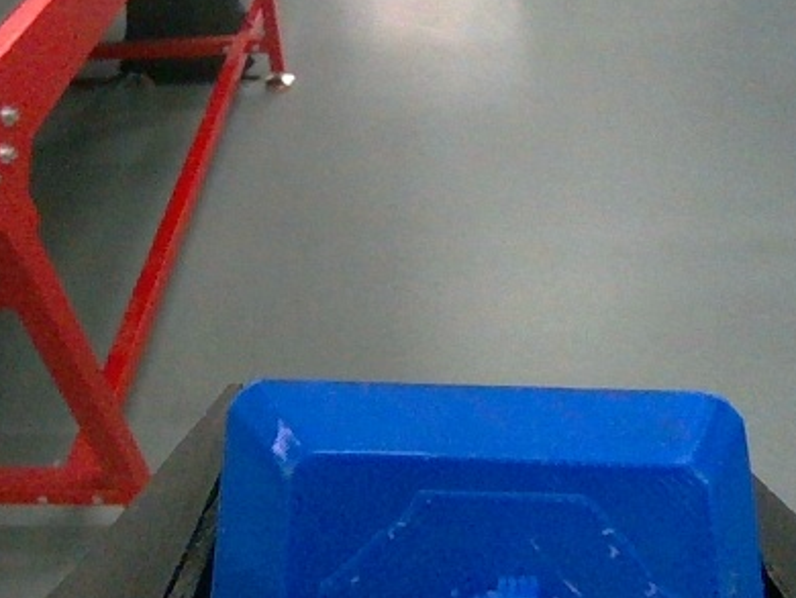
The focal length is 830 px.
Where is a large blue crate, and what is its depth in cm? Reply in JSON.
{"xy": [417, 531], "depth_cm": 6.3}
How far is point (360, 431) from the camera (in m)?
0.065
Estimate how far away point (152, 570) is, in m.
0.068
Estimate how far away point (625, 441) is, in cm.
6.5
